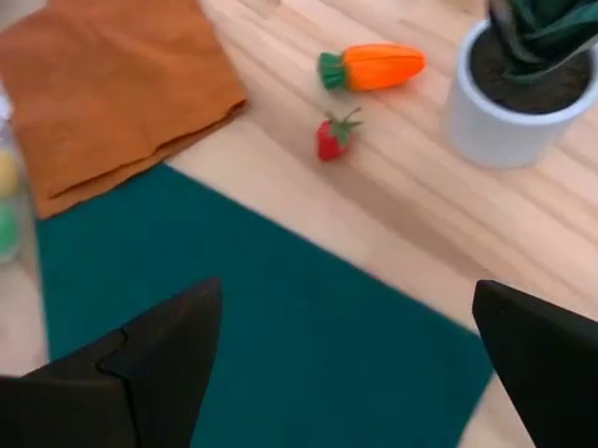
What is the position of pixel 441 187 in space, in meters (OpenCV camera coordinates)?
(0.119, -0.030, 0.335)

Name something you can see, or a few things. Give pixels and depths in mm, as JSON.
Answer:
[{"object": "small red strawberry", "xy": [334, 137], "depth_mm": 334}, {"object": "orange carrot", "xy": [374, 66], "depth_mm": 343}]

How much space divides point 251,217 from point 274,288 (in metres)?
0.067

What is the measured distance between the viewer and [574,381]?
0.074m

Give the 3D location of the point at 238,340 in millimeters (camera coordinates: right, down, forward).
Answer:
(-49, 94, 327)

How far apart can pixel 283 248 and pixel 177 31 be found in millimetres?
263

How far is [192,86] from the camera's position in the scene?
40.3cm

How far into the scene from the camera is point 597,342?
2.74 inches

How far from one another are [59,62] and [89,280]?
0.238 meters

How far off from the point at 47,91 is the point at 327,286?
35.4 centimetres

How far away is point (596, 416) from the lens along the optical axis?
0.069 m

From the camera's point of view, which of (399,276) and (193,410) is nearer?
(193,410)

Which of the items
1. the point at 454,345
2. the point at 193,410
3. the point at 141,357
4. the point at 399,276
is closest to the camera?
the point at 141,357

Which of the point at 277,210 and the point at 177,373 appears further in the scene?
the point at 277,210

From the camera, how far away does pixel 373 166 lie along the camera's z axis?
35.1 centimetres

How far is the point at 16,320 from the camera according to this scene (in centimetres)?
37.4

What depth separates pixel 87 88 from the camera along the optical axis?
421 mm

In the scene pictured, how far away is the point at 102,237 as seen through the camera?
378 mm
